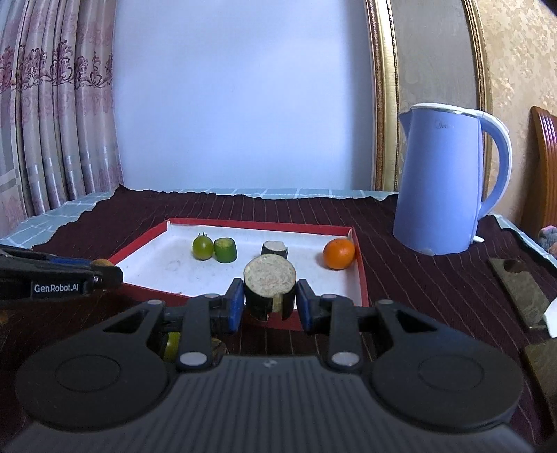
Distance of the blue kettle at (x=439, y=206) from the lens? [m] 0.325 meters
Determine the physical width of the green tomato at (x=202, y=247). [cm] 3.5 centimeters
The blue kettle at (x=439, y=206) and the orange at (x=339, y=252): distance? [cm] 17.6 centimeters
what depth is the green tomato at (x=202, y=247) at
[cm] 35.9 centimeters
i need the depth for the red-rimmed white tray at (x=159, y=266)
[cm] 35.1 centimeters
